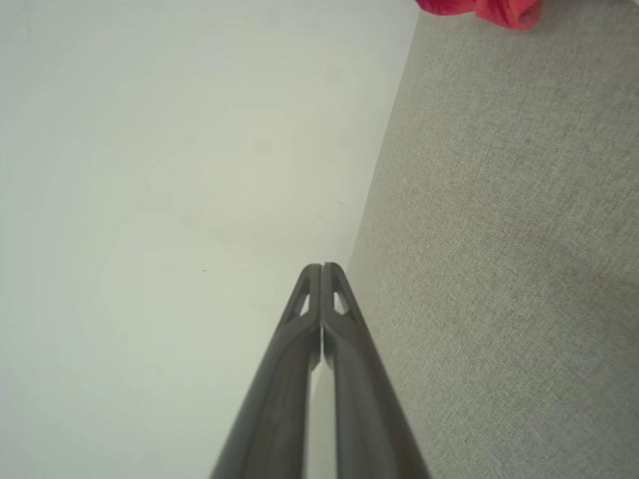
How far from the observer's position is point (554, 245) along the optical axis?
161 mm

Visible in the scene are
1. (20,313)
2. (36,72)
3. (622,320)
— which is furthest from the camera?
(20,313)

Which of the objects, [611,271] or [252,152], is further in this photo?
[252,152]

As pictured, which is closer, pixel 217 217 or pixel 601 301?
pixel 601 301

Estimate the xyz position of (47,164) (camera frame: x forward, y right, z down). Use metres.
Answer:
(0.472, -0.380, -0.104)

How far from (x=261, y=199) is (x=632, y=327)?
46.4cm

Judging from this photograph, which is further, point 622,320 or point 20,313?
point 20,313

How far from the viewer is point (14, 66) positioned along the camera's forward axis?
432 mm

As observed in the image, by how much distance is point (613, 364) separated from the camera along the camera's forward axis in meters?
0.128

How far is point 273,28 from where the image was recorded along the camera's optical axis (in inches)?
17.80

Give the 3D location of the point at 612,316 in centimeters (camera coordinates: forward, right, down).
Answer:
(13.2, 12.8, 3.3)

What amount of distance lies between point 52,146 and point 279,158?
310mm

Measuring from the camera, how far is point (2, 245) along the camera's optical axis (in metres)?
0.494

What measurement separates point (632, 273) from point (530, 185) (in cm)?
7.1

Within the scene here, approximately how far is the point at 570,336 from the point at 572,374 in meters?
0.018

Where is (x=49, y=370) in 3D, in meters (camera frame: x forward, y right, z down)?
(0.556, -0.469, 0.228)

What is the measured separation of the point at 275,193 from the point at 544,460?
1.486ft

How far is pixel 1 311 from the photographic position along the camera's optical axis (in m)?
0.520

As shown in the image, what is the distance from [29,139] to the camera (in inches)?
18.09

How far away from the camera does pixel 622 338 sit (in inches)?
4.98

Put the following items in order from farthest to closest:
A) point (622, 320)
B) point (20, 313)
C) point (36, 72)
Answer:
1. point (20, 313)
2. point (36, 72)
3. point (622, 320)

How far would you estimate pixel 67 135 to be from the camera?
1.521 ft

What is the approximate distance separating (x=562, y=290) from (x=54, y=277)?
0.651 meters
